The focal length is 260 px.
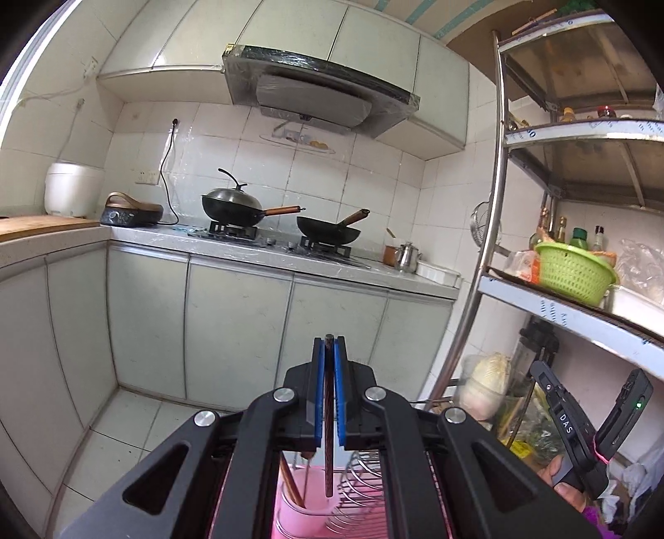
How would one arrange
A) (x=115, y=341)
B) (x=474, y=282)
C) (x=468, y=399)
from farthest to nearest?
(x=115, y=341), (x=474, y=282), (x=468, y=399)

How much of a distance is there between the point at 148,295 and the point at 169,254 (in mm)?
193

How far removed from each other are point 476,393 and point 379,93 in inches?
45.90

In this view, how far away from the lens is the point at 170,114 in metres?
1.08

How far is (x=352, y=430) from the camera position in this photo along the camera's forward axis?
0.07 meters

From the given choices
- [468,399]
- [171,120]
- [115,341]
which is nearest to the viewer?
[468,399]

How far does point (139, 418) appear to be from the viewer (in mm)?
759

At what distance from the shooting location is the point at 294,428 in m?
0.07

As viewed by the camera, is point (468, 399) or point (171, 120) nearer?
point (468, 399)

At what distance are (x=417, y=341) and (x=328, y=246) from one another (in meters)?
0.62

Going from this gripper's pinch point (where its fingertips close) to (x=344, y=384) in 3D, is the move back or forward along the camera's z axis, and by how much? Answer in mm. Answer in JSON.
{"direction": "back", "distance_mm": 44}

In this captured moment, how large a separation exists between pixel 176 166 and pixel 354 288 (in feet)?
3.98

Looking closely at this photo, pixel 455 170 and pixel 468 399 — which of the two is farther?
pixel 455 170

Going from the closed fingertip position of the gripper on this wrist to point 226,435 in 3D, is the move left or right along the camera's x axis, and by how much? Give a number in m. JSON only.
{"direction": "left", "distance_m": 0.032}

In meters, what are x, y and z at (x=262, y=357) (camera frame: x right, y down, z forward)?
(-0.274, 0.308, 0.976)

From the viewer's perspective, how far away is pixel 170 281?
0.82 m

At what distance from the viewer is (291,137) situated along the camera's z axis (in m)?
1.31

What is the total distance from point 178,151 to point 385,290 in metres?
1.37

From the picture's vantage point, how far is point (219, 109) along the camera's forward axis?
1157mm

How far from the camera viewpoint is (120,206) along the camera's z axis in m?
0.71

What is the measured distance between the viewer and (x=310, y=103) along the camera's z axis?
112.1 cm

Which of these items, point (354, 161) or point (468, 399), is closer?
point (468, 399)

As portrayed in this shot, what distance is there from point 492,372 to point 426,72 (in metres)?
1.47

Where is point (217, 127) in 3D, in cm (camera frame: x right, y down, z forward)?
(-65.5, -89.4, 118.8)

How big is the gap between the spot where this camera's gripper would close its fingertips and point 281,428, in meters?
0.07

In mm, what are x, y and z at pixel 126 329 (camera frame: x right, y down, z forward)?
(-852, 203, 804)

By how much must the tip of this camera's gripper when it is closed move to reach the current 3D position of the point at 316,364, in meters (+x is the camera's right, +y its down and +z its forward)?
(-0.005, -0.002, -0.033)
